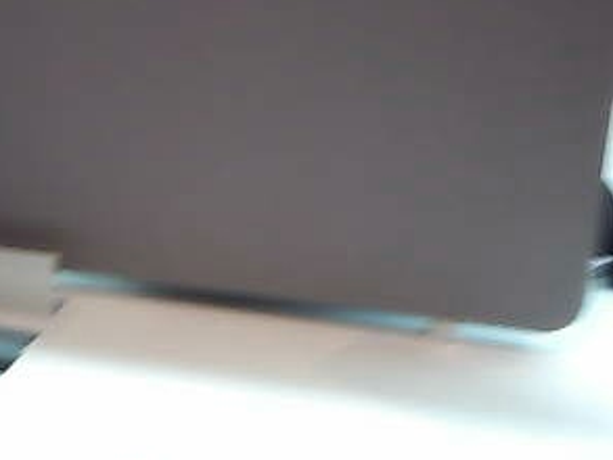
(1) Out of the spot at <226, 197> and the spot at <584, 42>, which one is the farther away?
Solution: The spot at <226, 197>
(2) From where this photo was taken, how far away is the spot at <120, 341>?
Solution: 76.4 centimetres
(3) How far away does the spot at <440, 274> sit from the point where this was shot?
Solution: 75.0 centimetres
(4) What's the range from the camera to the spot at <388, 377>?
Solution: 73.5 centimetres
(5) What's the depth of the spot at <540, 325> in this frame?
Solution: 75.3 centimetres
